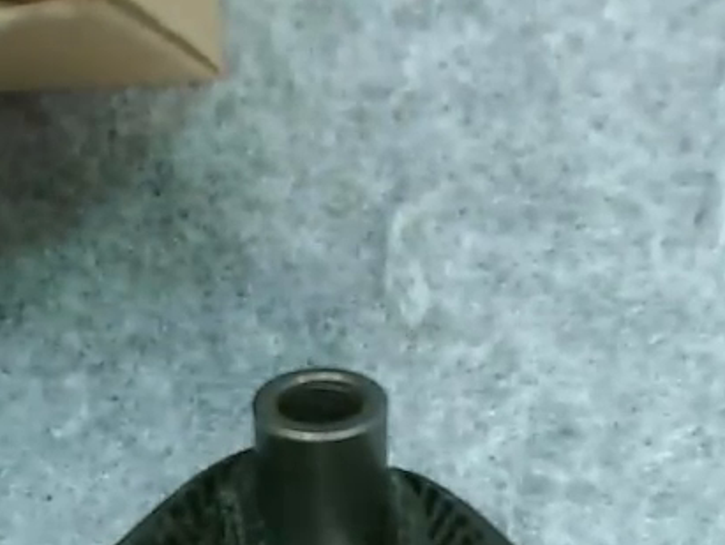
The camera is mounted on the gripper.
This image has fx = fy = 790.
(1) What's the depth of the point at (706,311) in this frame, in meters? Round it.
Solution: 0.14 m
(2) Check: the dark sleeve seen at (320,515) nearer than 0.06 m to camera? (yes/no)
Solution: no
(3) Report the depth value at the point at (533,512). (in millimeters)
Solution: 141 mm
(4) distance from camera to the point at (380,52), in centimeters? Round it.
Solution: 14 cm
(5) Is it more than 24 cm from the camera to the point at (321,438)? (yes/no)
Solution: no
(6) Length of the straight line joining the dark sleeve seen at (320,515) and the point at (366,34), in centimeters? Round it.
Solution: 8 cm
